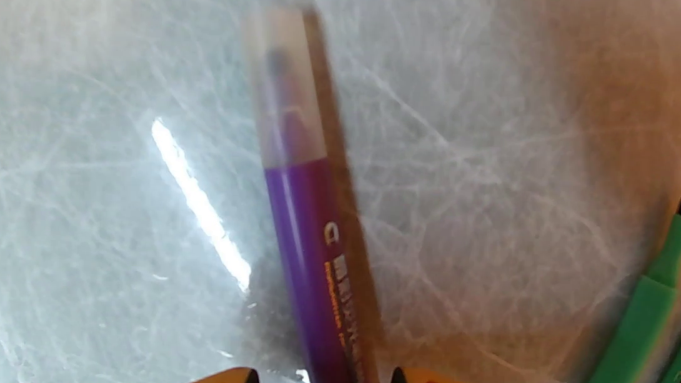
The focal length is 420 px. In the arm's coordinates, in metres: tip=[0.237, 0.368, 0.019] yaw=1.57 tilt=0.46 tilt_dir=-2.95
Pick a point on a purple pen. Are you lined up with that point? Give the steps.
Purple pen: at (310, 259)
Where the gripper would land: (324, 363)
Offset right in the picture ≈ -0.003 m
Offset up in the picture ≈ 0.027 m
Picture right, in the arm's axes = (cos(yaw), sin(yaw)) = (cos(1.57), sin(1.57)) = (0.001, 1.000)
Picture up, in the arm's axes = (-sin(yaw), cos(yaw)) = (-1.000, 0.001)
Move = offset right * picture right + offset up * picture up = -0.003 * (0.001, 1.000) + 0.027 * (-1.000, 0.001) = (-0.027, -0.003) m
Target = tip + move = (0.237, 0.368) + (-0.027, -0.003) = (0.210, 0.365) m
Distance to move = sqrt((-0.027)^2 + (-0.003)^2) = 0.027 m
Lined up (within 0.02 m)? 0.027 >= 0.02, so no
